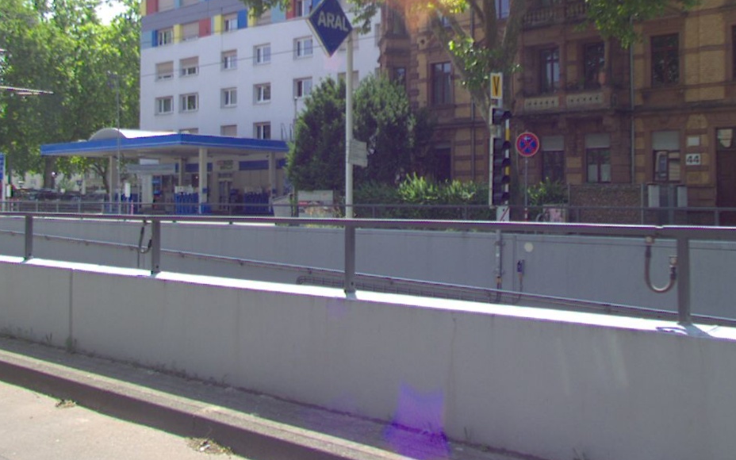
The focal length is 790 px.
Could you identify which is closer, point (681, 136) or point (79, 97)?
point (681, 136)

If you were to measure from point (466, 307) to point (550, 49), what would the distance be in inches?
896

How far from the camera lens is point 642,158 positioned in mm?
31556

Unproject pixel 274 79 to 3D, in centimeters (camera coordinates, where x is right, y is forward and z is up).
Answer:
(-679, 5627, 1056)

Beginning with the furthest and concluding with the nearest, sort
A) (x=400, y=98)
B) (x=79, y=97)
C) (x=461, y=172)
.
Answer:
(x=79, y=97)
(x=461, y=172)
(x=400, y=98)

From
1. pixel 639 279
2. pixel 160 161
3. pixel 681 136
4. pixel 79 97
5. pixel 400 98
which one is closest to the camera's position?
pixel 639 279

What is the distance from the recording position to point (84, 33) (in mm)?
69272

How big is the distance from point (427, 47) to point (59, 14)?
49.3 meters

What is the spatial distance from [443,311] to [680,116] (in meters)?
20.5

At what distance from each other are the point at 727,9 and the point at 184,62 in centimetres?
4418

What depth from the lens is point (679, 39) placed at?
109 ft

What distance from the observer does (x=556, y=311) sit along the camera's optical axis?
12.5 metres

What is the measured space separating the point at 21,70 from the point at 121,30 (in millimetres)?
10892

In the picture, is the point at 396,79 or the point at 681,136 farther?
the point at 396,79

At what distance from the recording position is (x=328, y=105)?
110 feet

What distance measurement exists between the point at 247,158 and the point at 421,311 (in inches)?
1800

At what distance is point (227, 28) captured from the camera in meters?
59.7

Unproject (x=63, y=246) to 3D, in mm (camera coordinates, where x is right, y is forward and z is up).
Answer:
(-8325, 21283, -438)

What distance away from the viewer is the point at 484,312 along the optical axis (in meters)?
13.3

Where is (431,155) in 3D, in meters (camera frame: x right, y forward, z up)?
(2.66, 34.10, 3.16)

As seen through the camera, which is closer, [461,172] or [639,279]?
[639,279]

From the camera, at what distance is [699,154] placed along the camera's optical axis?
30190mm

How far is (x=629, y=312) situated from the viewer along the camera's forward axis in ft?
38.8
